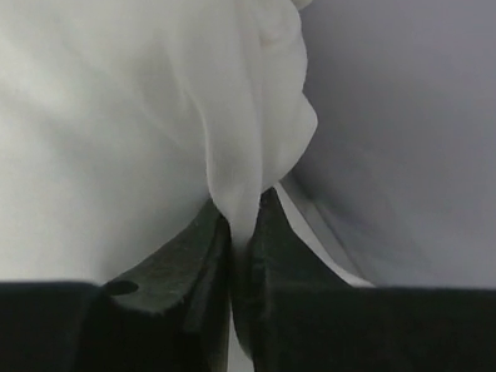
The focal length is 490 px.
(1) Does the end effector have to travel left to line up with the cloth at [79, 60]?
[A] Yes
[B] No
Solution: A
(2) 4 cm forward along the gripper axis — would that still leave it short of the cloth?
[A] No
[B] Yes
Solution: A
